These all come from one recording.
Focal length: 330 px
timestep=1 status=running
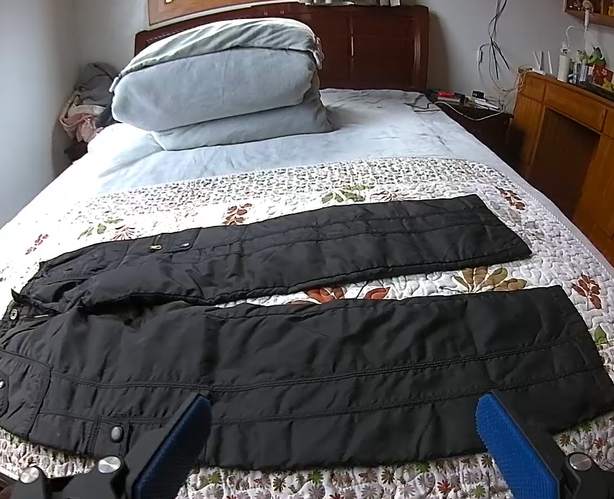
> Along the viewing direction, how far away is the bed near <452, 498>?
22.1 centimeters.
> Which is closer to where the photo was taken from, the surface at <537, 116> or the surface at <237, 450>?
The surface at <237, 450>.
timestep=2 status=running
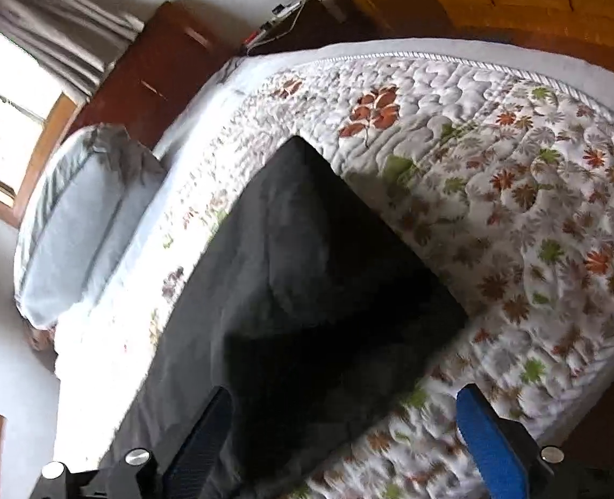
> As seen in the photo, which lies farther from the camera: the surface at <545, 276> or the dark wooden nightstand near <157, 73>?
The dark wooden nightstand near <157, 73>.
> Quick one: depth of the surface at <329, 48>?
57.6 centimeters.
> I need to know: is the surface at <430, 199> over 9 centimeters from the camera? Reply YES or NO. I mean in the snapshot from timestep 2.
YES.
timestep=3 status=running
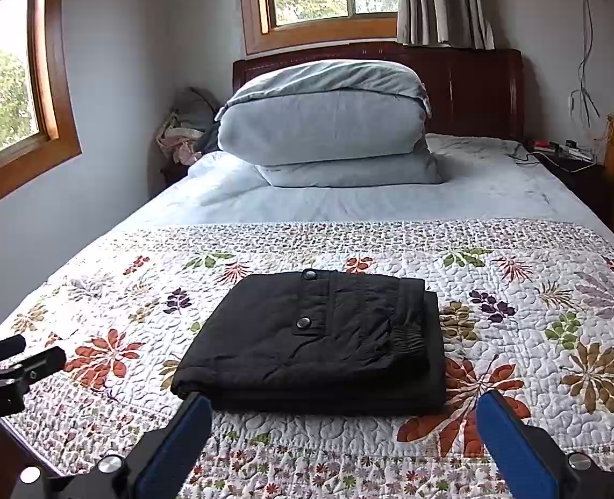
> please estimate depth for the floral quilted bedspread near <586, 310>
43.1 centimeters.
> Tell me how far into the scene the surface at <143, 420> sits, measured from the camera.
40.3 centimeters.
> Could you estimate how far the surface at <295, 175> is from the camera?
121.9 centimeters.
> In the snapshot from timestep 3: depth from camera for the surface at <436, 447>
30.8 centimeters.
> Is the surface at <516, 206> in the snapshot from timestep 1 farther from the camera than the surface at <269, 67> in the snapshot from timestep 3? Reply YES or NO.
NO.
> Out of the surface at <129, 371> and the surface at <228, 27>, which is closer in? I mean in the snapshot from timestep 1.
The surface at <129, 371>.
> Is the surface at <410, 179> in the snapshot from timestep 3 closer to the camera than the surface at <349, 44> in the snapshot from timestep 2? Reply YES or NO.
NO.
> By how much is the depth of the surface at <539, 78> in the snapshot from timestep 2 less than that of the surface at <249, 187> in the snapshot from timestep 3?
113.5 centimeters.
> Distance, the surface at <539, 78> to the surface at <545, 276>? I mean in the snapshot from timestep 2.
16.4 centimeters.
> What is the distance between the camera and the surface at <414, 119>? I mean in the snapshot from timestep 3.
100.4 centimeters.
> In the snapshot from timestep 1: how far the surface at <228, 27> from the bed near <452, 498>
139.8 centimeters.
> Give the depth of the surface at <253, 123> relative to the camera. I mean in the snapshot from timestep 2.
56.4 centimeters.
